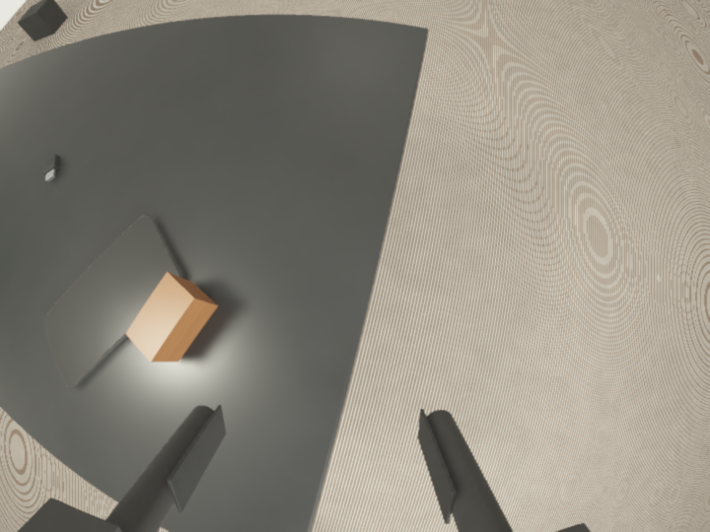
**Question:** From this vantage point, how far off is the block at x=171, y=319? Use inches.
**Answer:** ~7.6 inches

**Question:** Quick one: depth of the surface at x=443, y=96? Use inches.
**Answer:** ~39.8 inches

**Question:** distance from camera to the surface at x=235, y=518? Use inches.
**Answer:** ~7.6 inches

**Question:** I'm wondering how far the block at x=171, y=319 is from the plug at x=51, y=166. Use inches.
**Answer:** ~10.5 inches

